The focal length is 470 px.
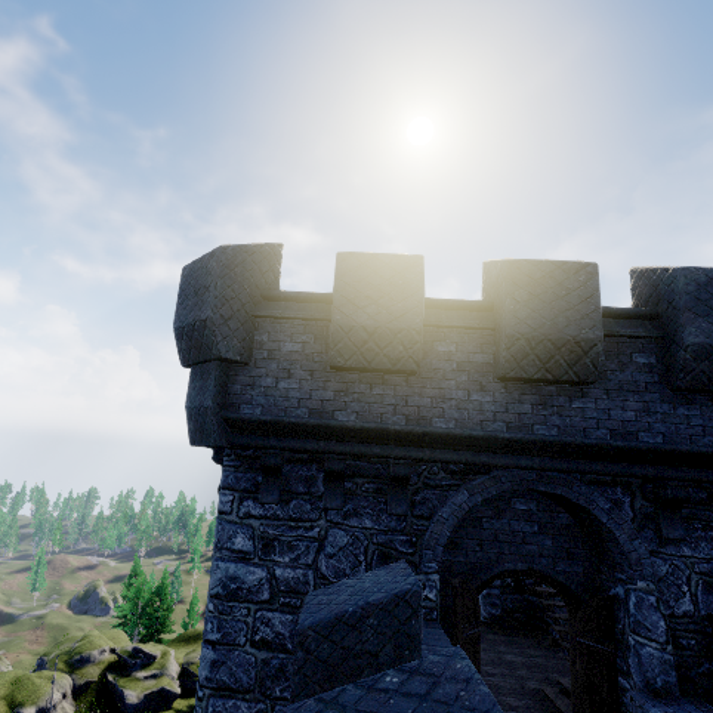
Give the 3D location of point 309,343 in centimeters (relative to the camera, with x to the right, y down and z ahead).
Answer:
(-78, -20, 758)

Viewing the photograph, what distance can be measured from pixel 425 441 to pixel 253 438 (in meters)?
2.65

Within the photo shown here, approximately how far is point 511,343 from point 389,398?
6.39 ft

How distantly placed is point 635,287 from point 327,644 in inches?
295

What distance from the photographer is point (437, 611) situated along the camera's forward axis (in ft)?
23.1

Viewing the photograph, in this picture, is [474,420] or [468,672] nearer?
[468,672]

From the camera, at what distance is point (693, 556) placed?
749 cm

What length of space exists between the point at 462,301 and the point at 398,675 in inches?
228

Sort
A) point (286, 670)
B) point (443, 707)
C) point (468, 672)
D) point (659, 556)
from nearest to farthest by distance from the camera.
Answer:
point (443, 707) < point (468, 672) < point (286, 670) < point (659, 556)

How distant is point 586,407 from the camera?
7475mm

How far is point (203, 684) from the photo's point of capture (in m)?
6.92

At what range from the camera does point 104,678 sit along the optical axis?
29242mm

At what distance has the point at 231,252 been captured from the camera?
7.45m

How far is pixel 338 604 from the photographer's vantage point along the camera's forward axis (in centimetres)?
502

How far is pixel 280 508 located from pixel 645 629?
5.48m

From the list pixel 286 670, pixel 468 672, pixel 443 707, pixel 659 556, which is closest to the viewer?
pixel 443 707

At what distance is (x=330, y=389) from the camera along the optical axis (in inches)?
292

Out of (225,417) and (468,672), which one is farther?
(225,417)

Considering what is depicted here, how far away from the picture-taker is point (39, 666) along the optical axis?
30982mm

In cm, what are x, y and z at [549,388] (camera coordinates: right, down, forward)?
(289, 49, 753)

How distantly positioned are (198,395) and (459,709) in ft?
19.6

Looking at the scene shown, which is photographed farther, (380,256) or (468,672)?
(380,256)

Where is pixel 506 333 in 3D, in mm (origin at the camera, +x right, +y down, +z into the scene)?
(2157, -330, 7188)
